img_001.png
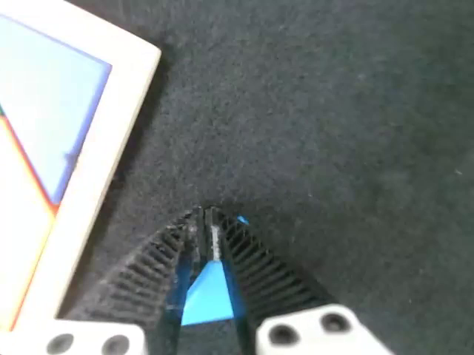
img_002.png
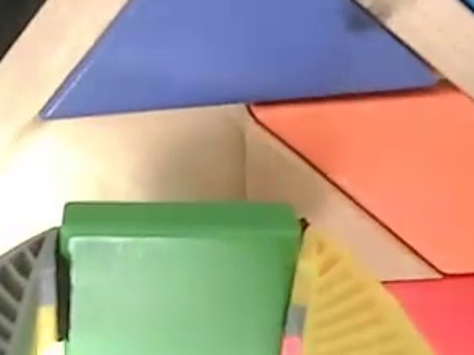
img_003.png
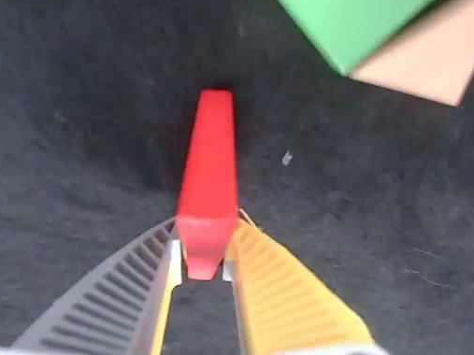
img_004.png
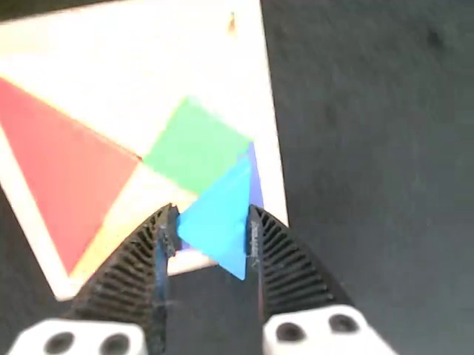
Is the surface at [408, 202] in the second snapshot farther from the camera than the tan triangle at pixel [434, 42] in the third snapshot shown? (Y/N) Y
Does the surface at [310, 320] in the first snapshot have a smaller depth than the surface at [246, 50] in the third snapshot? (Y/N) Y
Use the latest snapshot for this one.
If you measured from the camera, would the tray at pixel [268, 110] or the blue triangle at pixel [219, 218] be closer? blue triangle
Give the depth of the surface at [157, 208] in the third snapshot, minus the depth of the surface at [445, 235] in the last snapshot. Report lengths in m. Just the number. -0.08
